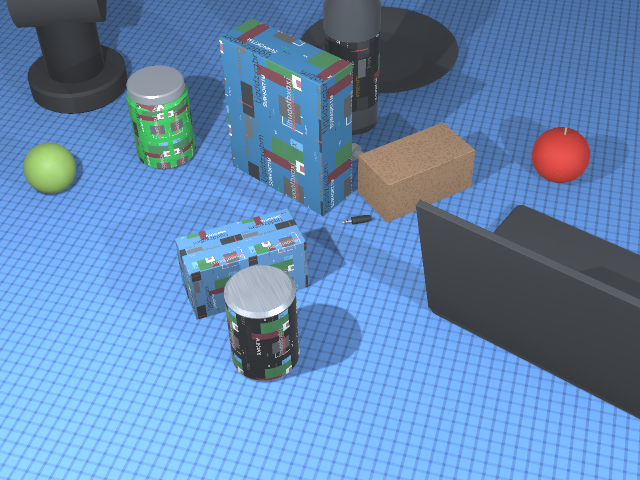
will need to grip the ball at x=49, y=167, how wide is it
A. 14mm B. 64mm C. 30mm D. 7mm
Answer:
B.
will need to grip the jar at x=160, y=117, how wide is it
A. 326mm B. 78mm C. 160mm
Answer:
B.
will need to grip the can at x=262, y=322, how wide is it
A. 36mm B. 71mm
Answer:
B.
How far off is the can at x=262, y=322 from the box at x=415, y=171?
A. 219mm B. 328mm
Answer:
B.
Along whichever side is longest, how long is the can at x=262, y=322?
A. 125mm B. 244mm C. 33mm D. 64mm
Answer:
A.
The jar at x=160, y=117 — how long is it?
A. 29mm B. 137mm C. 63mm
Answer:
B.
